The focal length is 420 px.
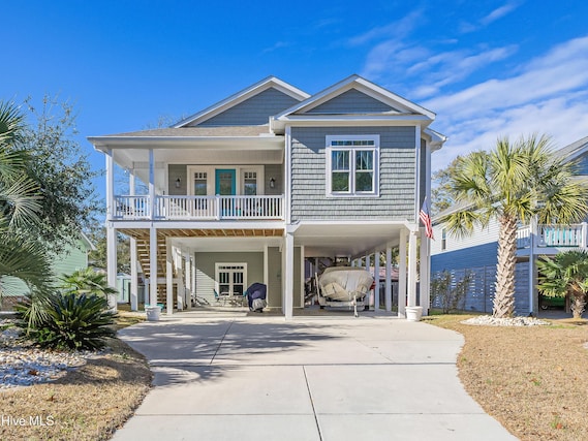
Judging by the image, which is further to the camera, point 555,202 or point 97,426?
point 555,202

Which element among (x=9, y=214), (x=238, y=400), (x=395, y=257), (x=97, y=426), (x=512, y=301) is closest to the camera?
(x=97, y=426)

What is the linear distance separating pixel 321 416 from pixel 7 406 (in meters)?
3.17

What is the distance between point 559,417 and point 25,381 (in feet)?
19.6

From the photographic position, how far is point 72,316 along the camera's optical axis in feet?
22.7

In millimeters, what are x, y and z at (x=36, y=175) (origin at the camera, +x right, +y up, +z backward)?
(-5861, 1037, -9621)

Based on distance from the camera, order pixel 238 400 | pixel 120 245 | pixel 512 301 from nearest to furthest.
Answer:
pixel 238 400
pixel 512 301
pixel 120 245

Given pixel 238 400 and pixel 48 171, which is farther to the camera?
pixel 48 171

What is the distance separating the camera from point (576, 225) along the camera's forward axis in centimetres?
1564

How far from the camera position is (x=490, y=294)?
19.2m

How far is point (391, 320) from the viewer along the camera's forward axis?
13.2 meters

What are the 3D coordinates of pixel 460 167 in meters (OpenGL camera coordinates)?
(5.04, 1.60, -12.93)

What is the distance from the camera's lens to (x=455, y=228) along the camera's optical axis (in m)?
12.6

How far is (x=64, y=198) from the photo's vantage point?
10645mm

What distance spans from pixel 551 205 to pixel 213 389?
1072 cm

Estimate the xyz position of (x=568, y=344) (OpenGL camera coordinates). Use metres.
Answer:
(5.35, -2.41, -8.32)

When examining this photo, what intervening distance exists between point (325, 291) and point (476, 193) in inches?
288

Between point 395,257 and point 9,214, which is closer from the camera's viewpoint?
point 9,214

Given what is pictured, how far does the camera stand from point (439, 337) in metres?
9.63

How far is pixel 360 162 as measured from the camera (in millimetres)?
13331

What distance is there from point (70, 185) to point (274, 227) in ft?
19.6

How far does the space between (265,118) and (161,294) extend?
27.4 ft

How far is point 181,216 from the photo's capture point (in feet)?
46.7
